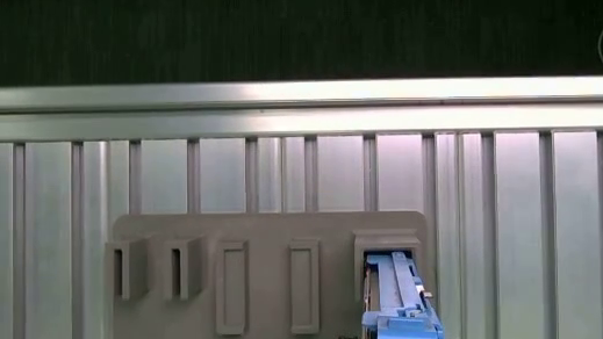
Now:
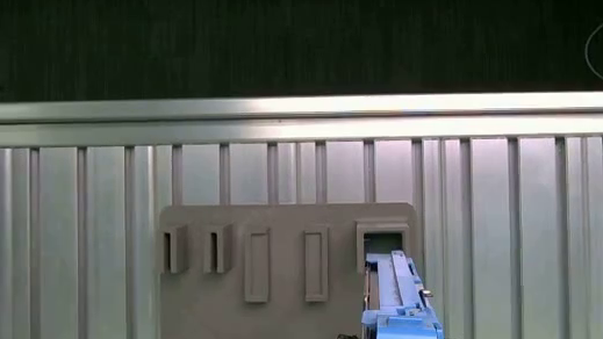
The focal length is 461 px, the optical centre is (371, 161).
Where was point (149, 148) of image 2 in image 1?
[101, 144]
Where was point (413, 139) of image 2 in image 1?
[423, 134]
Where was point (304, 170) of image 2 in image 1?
[291, 171]
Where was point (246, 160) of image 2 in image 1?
[220, 159]
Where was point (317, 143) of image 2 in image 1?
[307, 138]
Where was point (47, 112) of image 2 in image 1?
out of view
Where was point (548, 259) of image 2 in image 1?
[589, 280]
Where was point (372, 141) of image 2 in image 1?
[374, 135]
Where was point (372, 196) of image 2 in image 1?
[373, 204]
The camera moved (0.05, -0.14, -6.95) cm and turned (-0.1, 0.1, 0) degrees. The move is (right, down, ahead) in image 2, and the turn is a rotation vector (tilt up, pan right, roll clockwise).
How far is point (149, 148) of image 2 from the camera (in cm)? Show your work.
Same point in image 1: (101, 144)
Lens distortion: small
Corrected for the turn = (101, 144) rotated by (0.1, -0.1, 0) degrees = (100, 143)
Shift in x = 100 − 149 = -49 px
Pixels from centre = 100 − 371 = -271 px
Depth = (focal length × move right − pixels from centre × move ahead) ÷ shift = (461 × 0.05 − (-271) × (-6.95)) ÷ (-49) = (23.05 − 1883.45) ÷ (-49) = -1860.4 ÷ (-49) = 38.0 cm
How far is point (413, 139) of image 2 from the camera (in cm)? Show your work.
Same point in image 1: (423, 134)
Lens distortion: small
Corrected for the turn = (423, 134) rotated by (0.1, -0.1, 0) degrees = (422, 133)
Shift in x = 422 − 413 = 9 px, too small to triangulate
Estimated depth ≈ 38.2 cm
